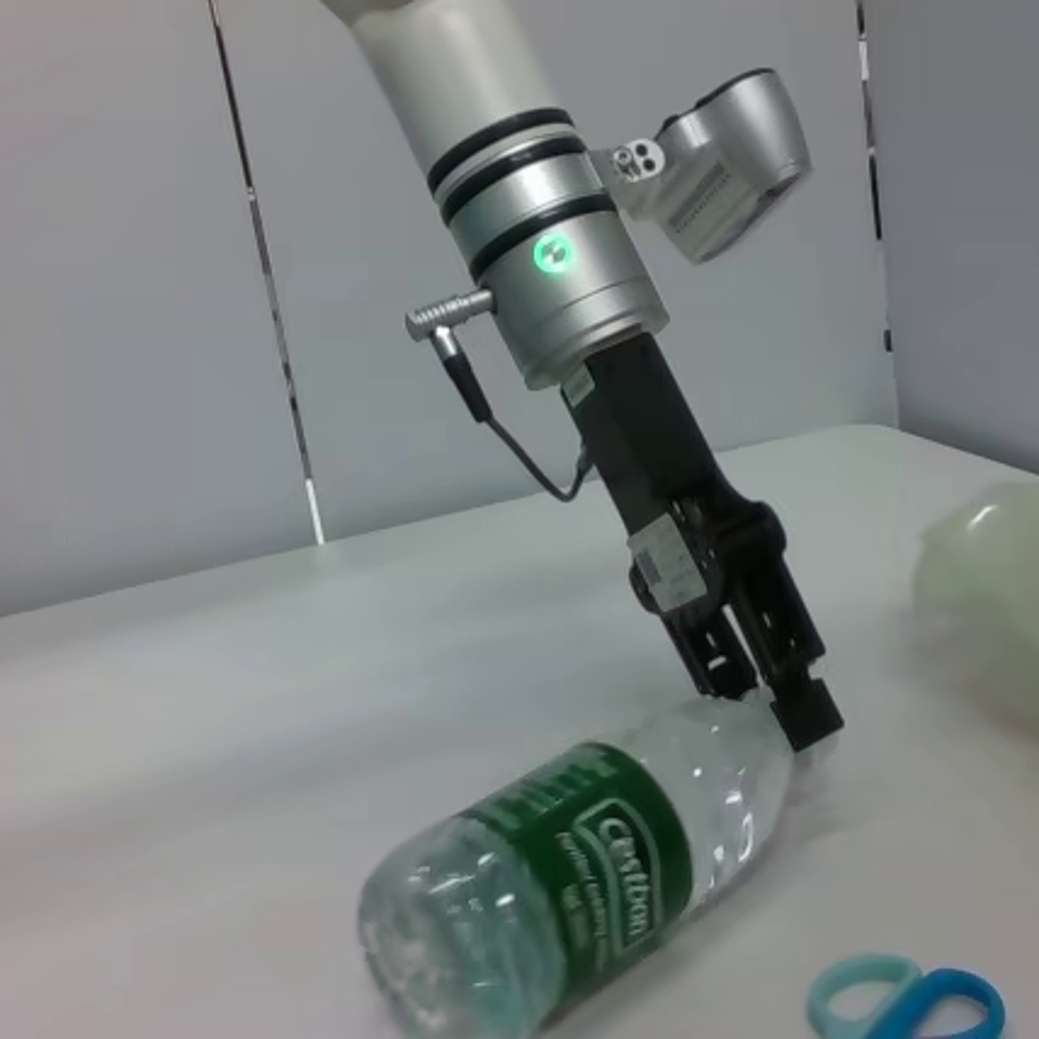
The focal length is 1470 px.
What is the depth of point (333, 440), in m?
0.926
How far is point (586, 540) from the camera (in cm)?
85.7
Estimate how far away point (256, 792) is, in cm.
58.8
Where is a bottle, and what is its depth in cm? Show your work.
Location: (527, 899)
Edges: (531, 771), (637, 960)
Size in the image = √((637 - 531)² + (960 - 771)²) = 217 px
Physical size ≈ 6.0 cm
Distance = focal length × physical size / size in the image = 1470 × 6.0 / 217 = 40.6 cm
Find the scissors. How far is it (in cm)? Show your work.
Location: (916, 991)
Edges: (809, 996), (998, 996)
Size in the image = 998 - 809 = 189 px
Physical size ≈ 5.0 cm
Distance = focal length × physical size / size in the image = 1470 × 5.0 / 189 = 38.9 cm
